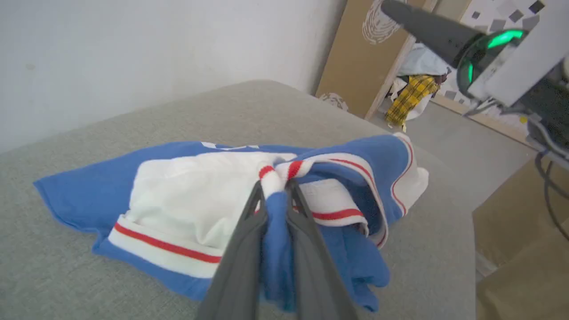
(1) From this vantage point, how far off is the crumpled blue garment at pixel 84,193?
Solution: 15.0 cm
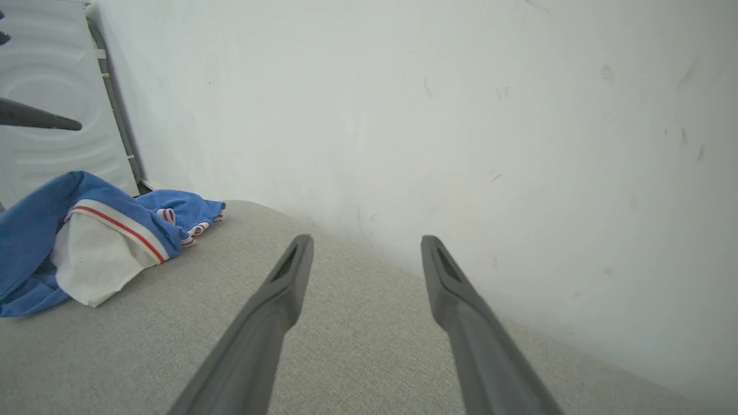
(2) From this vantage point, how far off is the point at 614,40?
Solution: 25.2 cm
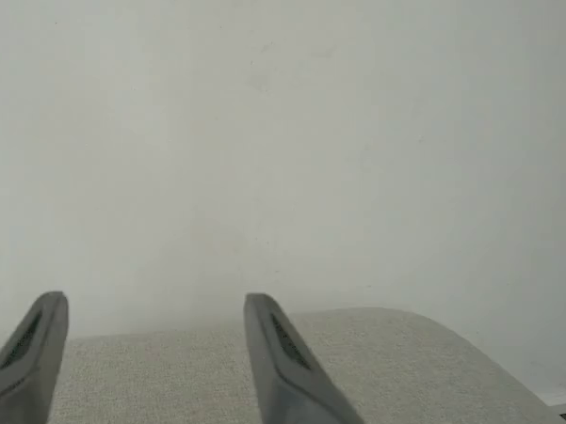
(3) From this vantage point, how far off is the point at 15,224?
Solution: 42.7 cm
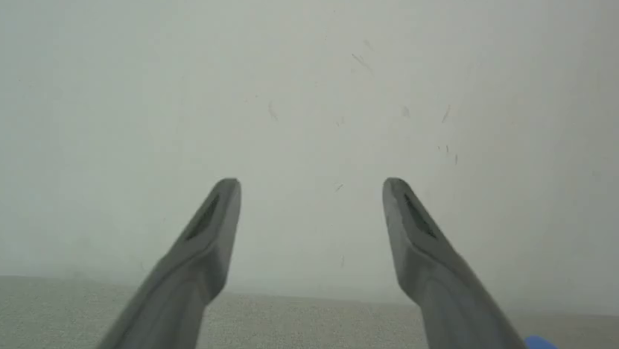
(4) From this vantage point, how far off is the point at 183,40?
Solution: 48.8 cm
